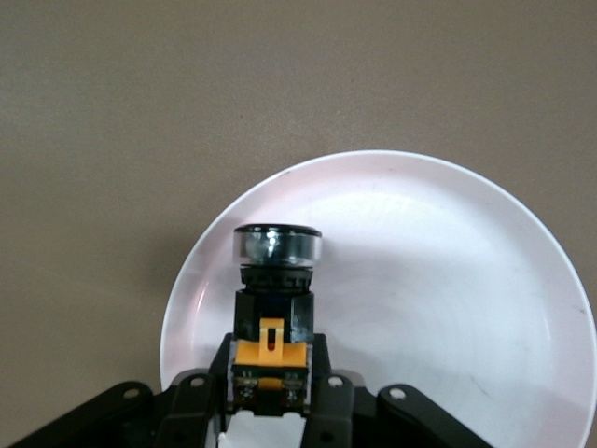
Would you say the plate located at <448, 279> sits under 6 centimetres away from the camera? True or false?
false
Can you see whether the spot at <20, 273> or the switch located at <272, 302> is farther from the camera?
spot at <20, 273>
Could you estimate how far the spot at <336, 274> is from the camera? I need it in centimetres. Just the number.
16
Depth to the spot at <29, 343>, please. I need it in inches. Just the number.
7
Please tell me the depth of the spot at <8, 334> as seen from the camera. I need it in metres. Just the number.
0.18
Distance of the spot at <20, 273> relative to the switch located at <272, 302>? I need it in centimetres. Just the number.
14
